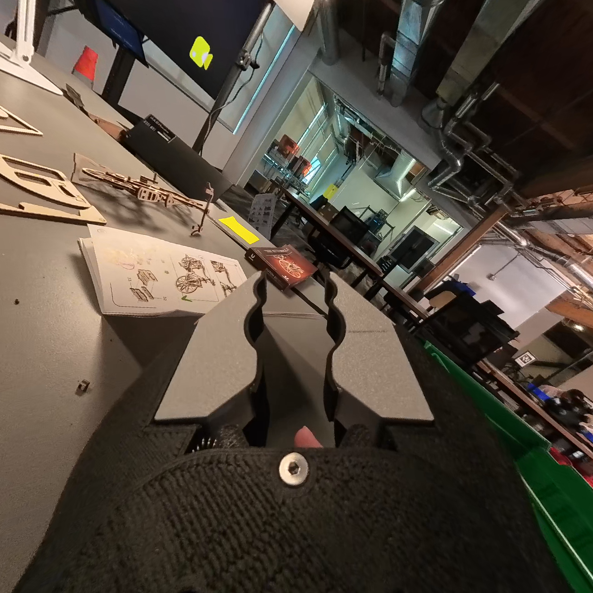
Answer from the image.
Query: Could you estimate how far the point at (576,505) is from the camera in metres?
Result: Close to 0.267 metres.
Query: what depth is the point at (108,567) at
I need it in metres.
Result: 0.039 metres, roughly.
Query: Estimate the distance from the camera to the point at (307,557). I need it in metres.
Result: 0.040 metres, roughly.
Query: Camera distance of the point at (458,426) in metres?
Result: Roughly 0.061 metres.
